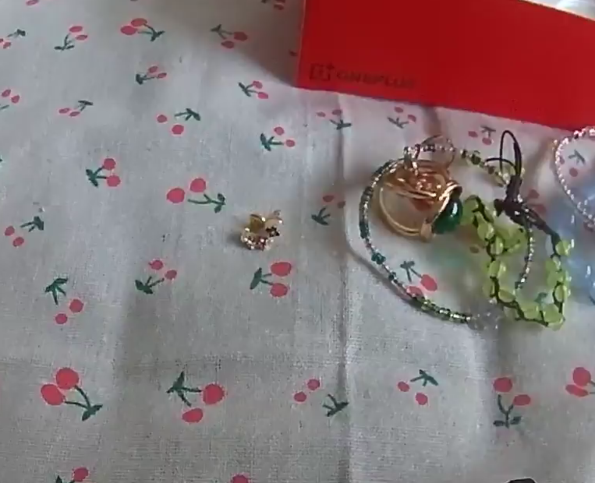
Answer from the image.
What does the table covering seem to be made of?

It seems to be made of woven fabric.

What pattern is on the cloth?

The cloth has a print of red cherries with green stems and leaves.

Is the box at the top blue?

No, the box at the top is red.

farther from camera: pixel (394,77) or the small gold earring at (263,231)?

pixel (394,77)

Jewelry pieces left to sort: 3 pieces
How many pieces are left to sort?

3 pieces

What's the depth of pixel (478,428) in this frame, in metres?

0.150

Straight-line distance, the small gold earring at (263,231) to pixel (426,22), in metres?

0.096

